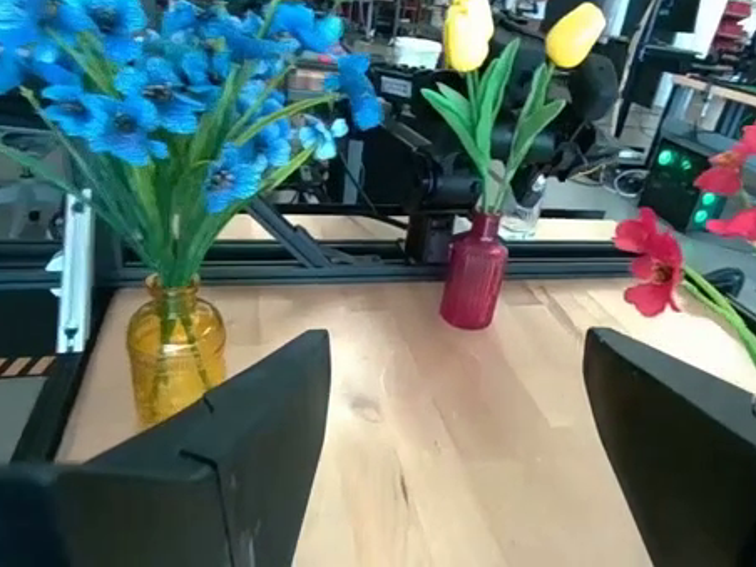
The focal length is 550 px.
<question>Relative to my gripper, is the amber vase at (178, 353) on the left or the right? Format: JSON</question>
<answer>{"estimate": "left"}</answer>
